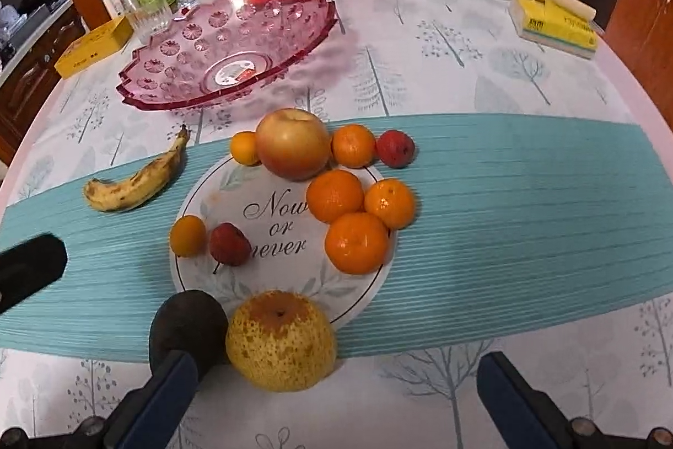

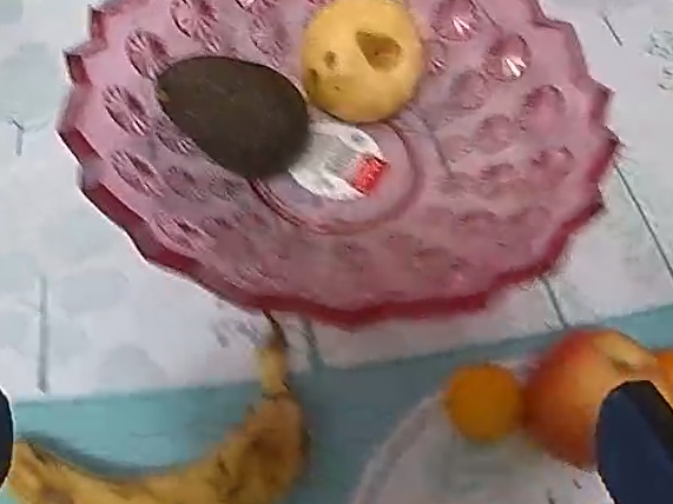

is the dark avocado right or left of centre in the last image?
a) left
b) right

a)

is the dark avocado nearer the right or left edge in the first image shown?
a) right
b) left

b)

